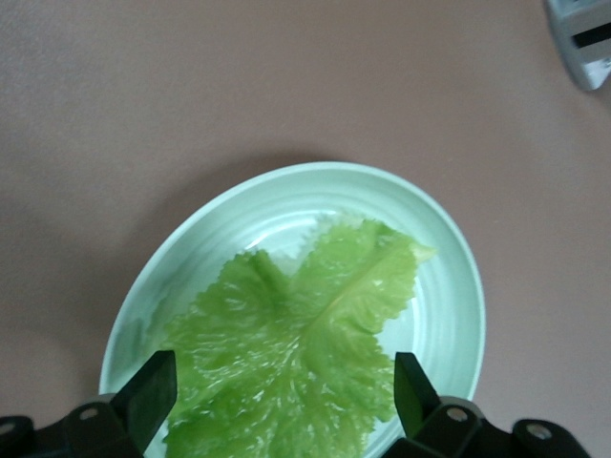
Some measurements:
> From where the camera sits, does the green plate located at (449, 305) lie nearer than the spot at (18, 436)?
No.
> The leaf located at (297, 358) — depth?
Roughly 17.6 centimeters from the viewpoint.
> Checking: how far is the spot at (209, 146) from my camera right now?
16.7 centimeters from the camera.
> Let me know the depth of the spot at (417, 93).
I'd say 20.7 centimeters.
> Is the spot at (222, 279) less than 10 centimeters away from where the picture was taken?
No.
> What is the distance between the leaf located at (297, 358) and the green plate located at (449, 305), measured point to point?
Looks like 9.6 centimeters.
